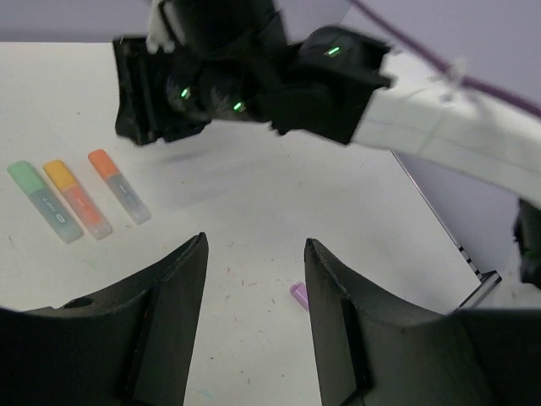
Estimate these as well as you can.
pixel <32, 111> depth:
0.456 meters.
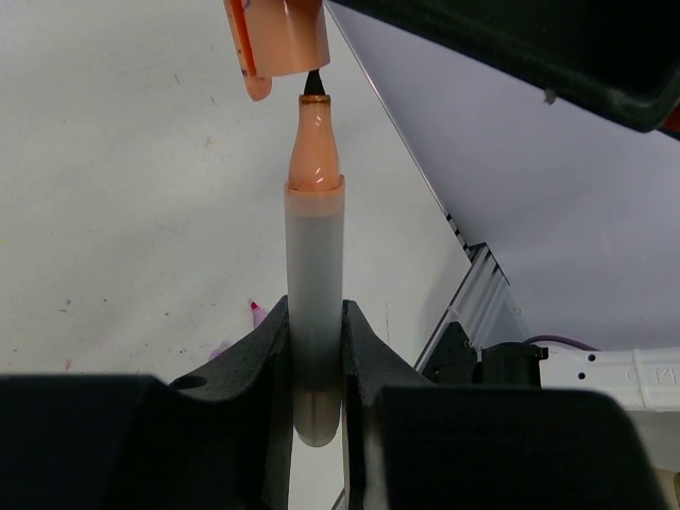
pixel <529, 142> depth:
0.584 meters.
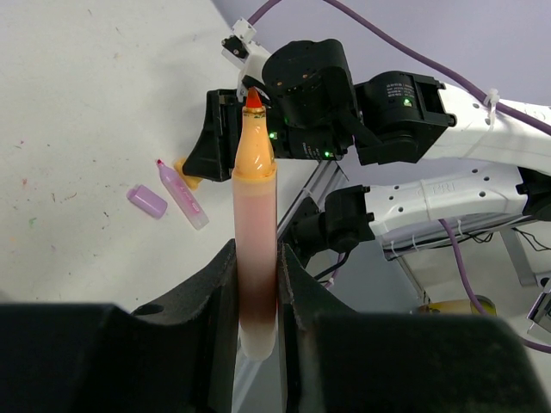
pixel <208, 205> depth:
0.477 meters.
